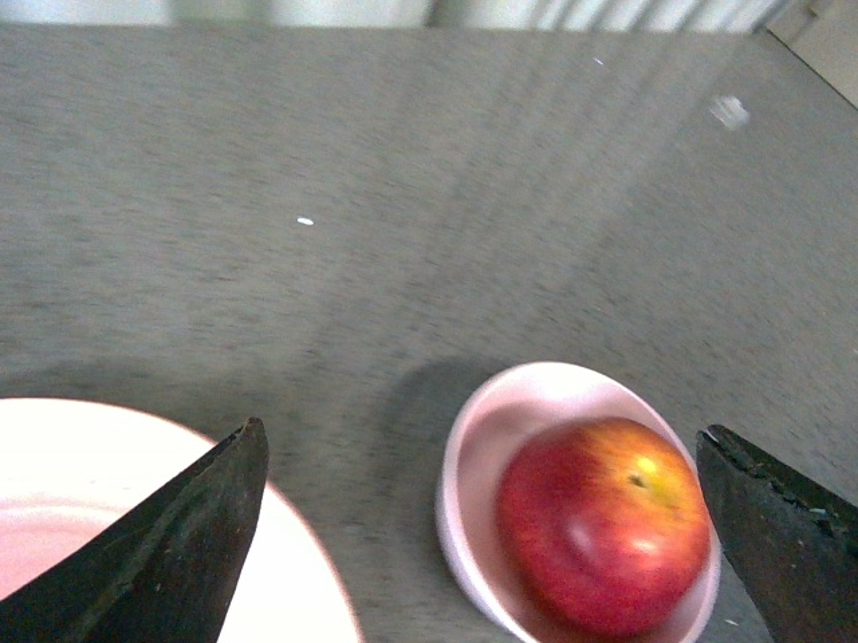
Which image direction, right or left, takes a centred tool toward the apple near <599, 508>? right
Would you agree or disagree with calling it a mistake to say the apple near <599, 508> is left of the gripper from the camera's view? agree
